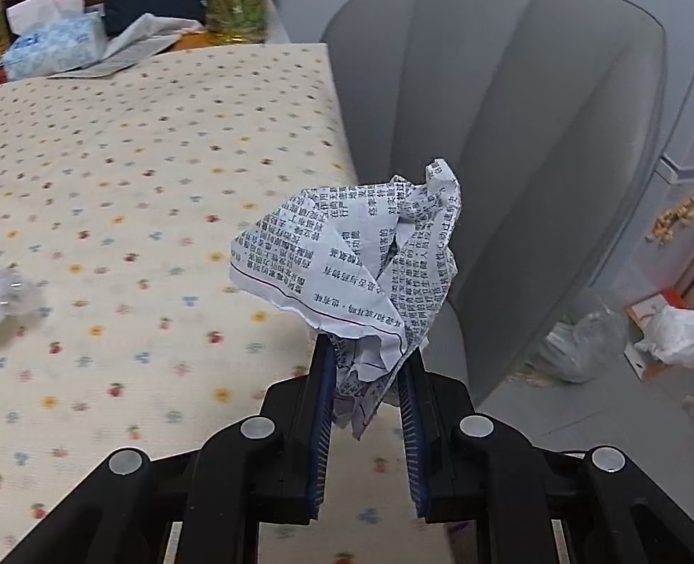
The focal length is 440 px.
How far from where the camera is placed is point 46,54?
1.306ft

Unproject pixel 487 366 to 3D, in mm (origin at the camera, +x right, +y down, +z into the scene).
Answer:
(174, 107, 516)

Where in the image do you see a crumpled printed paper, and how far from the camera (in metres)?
(357, 265), 0.106 metres

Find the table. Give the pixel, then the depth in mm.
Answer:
(82, 181), 285 mm

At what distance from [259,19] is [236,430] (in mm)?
562

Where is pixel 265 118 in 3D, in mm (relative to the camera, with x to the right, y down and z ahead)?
(-73, -143, 359)

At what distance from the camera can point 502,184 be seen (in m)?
0.50

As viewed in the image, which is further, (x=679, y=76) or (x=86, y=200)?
(x=679, y=76)

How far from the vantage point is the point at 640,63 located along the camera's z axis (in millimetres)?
317

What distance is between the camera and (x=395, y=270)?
0.355 feet

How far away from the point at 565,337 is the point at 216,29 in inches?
36.07

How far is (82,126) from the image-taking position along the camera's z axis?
343mm

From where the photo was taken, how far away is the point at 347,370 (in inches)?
4.47

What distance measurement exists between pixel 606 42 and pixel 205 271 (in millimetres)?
445

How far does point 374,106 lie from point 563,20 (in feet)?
0.95

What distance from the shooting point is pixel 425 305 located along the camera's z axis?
10.8 cm

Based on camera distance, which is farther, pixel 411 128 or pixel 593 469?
pixel 411 128

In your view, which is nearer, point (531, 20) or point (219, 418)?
point (219, 418)

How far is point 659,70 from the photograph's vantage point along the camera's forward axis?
1.018 ft
